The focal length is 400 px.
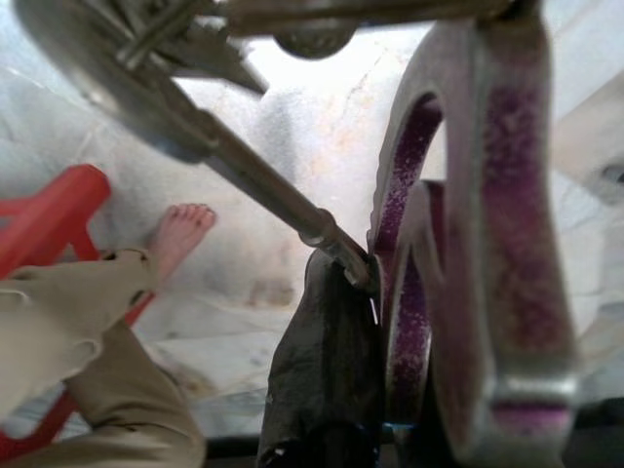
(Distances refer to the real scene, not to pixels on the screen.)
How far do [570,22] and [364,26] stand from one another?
68.6 centimetres

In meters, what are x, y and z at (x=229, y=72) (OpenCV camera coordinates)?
(-0.018, -0.035, 0.087)

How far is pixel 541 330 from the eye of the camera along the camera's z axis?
0.042m

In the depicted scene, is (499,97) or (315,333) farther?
(315,333)

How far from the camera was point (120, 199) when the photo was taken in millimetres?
708

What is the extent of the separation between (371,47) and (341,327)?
579mm

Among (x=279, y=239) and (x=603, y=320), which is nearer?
(x=279, y=239)

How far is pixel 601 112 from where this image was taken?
638 millimetres

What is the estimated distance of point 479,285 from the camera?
0.045 metres

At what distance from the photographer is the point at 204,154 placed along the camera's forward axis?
64 mm

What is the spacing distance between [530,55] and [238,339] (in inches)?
38.98

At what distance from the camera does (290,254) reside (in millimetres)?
795

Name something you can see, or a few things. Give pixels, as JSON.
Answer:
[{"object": "key ring", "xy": [145, 92]}]

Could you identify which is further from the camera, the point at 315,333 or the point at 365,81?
the point at 365,81

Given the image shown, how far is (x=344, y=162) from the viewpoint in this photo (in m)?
0.670

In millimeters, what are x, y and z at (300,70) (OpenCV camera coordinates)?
(-14, -239, 582)

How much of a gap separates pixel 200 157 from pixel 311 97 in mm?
575

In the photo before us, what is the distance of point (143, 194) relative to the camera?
2.292 ft
